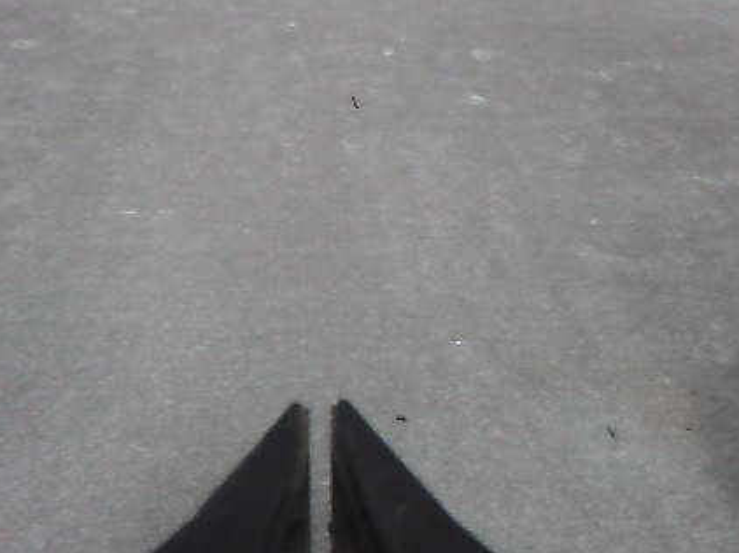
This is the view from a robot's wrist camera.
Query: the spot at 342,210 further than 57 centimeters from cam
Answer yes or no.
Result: No.
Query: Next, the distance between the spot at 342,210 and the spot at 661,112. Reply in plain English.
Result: Roughly 23.3 centimeters.
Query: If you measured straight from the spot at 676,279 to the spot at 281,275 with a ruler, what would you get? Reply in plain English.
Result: 17.2 centimeters or so.
